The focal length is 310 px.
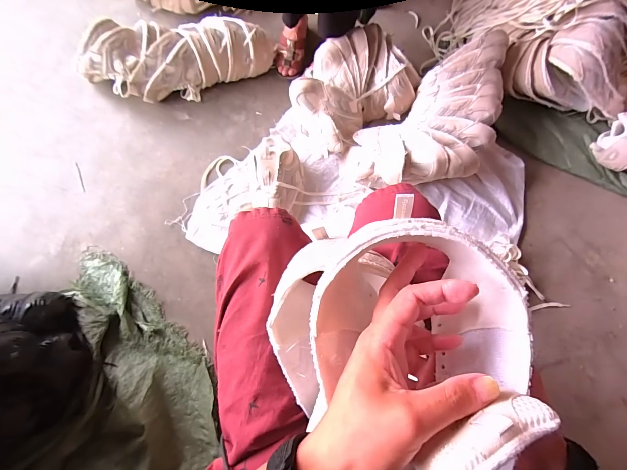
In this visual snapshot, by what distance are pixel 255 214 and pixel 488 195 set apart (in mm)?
700

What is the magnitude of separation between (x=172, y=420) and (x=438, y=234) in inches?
32.25

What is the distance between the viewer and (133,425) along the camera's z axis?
710 mm

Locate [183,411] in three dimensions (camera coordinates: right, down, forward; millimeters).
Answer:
(-316, 430, 754)

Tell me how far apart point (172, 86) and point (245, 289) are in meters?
0.79

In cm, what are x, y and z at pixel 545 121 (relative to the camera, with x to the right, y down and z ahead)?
(64.8, -31.8, 85.3)

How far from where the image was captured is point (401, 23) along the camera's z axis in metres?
0.99

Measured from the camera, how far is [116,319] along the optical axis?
31.61 inches

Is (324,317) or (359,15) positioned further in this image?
(359,15)

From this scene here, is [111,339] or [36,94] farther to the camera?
[36,94]

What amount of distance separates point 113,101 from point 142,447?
95.0 centimetres

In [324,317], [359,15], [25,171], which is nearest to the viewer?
[324,317]

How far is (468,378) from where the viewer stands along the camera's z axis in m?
0.19

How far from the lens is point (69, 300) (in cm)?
78.6

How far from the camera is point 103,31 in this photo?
0.84 m

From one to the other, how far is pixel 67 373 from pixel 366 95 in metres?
0.98

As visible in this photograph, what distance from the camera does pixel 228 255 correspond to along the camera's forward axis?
38.7 cm

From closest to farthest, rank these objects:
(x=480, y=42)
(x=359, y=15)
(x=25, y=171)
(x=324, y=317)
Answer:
(x=324, y=317) < (x=480, y=42) < (x=359, y=15) < (x=25, y=171)

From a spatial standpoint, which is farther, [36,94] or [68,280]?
[36,94]

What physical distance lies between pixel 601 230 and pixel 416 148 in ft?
1.90

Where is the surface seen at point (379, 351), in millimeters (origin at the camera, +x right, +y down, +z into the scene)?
(43, 77, 201)

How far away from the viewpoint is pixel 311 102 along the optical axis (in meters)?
0.77

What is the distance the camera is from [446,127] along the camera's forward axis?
74.3 centimetres
